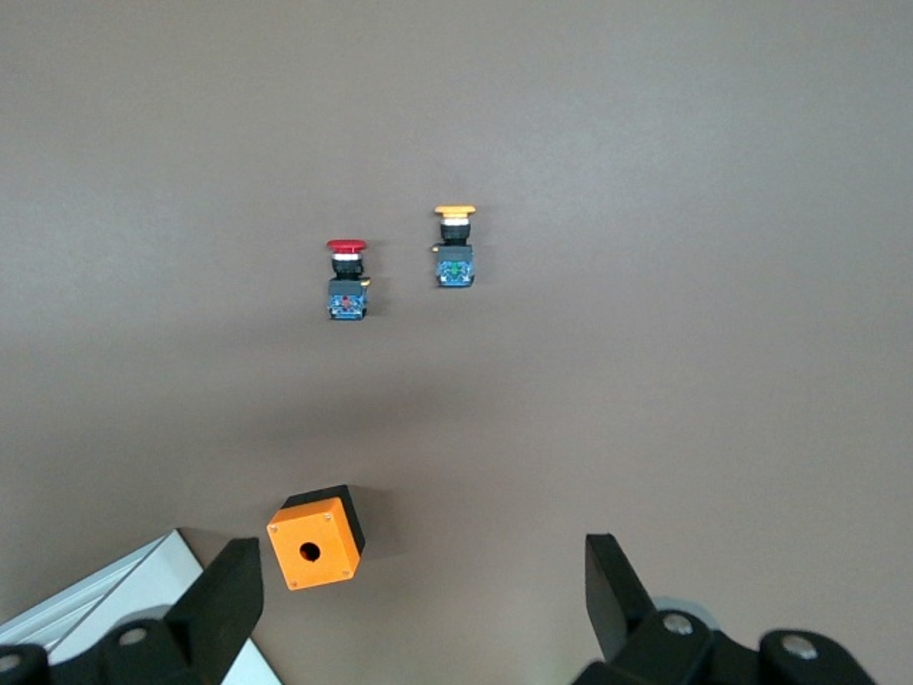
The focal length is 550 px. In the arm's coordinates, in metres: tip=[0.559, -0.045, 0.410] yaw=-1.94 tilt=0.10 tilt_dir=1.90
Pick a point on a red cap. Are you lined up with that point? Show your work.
Red cap: pixel (344, 246)
Where the gripper would land: (477, 329)
Offset right in the image ≈ -0.126 m
Offset up in the image ≈ 0.087 m
Image right, in the arm's axes = (cos(yaw), sin(yaw)) = (cos(-1.94), sin(-1.94)) = (-0.361, -0.933)
Image up, in the arm's axes = (-sin(yaw), cos(yaw)) = (0.933, -0.361)
Move = offset right × image right + offset up × image up = -0.126 × (-0.361, -0.933) + 0.087 × (0.933, -0.361) = (0.127, 0.086) m
Goal = tip + move = (0.559, -0.045) + (0.127, 0.086) = (0.686, 0.041) m
Length of the move = √(0.127² + 0.086²) = 0.153 m
Lined up (within 0.02 m)? 0.153 ≥ 0.02, so no
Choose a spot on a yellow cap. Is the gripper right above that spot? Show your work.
Yellow cap: pixel (451, 210)
Where the gripper would land: (477, 329)
Offset right in the image ≈ -0.022 m
Offset up in the image ≈ 0.119 m
Image right, in the arm's axes = (cos(yaw), sin(yaw)) = (cos(-1.94), sin(-1.94)) = (-0.361, -0.933)
Image up, in the arm's axes = (-sin(yaw), cos(yaw)) = (0.933, -0.361)
Move = offset right × image right + offset up × image up = -0.022 × (-0.361, -0.933) + 0.119 × (0.933, -0.361) = (0.119, -0.022) m
Goal = tip + move = (0.559, -0.045) + (0.119, -0.022) = (0.678, -0.067) m
Length of the move = √(0.119² + (-0.022)²) = 0.121 m
Lined up (within 0.02 m)? 0.121 ≥ 0.02, so no
